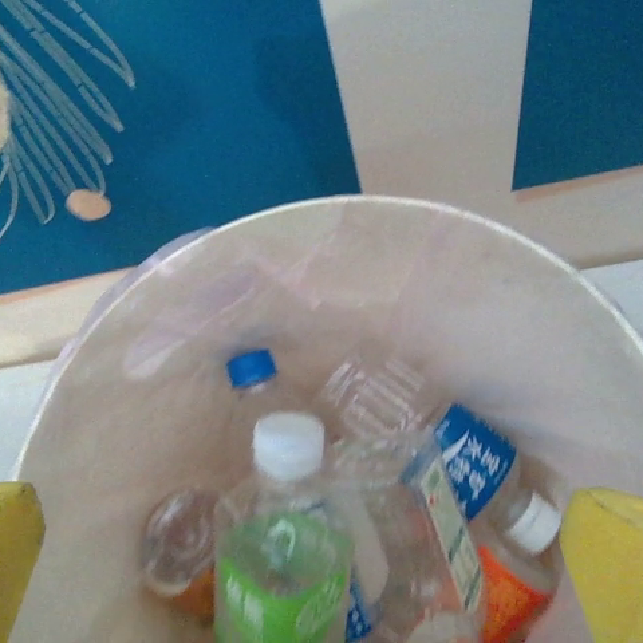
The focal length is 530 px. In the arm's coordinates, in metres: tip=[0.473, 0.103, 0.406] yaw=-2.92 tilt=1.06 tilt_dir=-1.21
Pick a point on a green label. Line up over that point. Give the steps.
Green label: at (298, 556)
Spot straight below the gripper: (405, 614)
Gap right in the image ≈ -0.039 m
Gap up in the image ≈ 0.018 m
Image right, in the arm's axes = (cos(yaw), sin(yaw)) = (cos(-2.92), sin(-2.92)) = (-0.976, -0.220)
Image up, in the arm's axes = (-sin(yaw), cos(yaw)) = (0.220, -0.976)
Move = gap right * image right + gap up * image up = -0.039 * (-0.976, -0.220) + 0.018 * (0.220, -0.976) = (0.042, -0.009) m
Target = tip + move = (0.473, 0.103) + (0.042, -0.009) = (0.515, 0.094) m
Distance to move = sqrt(0.042^2 + (-0.009)^2) = 0.043 m
Already lined up (within 0.02 m)? 0.043 >= 0.02, so no
